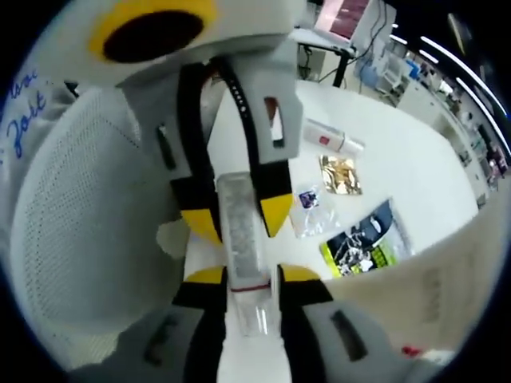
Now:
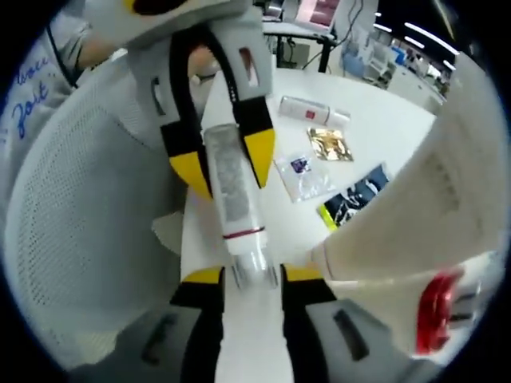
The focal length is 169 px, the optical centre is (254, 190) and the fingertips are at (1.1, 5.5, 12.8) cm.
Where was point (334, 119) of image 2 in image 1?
[347, 147]
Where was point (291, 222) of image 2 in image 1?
[292, 258]
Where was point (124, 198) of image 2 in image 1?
[129, 210]
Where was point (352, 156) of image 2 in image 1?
[361, 190]
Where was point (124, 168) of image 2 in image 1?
[129, 180]
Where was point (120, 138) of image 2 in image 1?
[126, 150]
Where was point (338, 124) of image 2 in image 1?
[352, 152]
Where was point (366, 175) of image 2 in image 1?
[372, 211]
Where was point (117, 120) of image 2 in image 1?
[123, 131]
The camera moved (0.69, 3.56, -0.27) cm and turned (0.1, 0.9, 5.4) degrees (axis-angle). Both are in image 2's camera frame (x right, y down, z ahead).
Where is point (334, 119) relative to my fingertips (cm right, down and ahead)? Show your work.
In image 1: (347, 147)
Lens distortion: too large to triangulate
Depth by eye: about 23.8 cm
Right of the camera: about 13.3 cm
Down from the camera: about -11.8 cm
Offset = (right, down, depth) - fingertips = (13.3, -11.8, 23.8) - (1.1, 5.5, 12.8) = (12.2, -17.3, 11.0) cm
If I closed now, would that point be between the fingertips? no
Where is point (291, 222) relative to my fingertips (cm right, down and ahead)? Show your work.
In image 1: (292, 258)
Lens distortion: too large to triangulate
Depth by eye: about 17.0 cm
Right of the camera = (x - centre x) * depth / focal length = (291 - 254) * 17.0 / 169 = 3.7 cm
Down from the camera = (y - centre y) * depth / focal length = (222 - 190) * 17.0 / 169 = 3.2 cm
Offset = (right, down, depth) - fingertips = (3.7, 3.2, 17.0) - (1.1, 5.5, 12.8) = (2.6, -2.3, 4.2) cm
If I closed now, would that point be between the fingertips? no
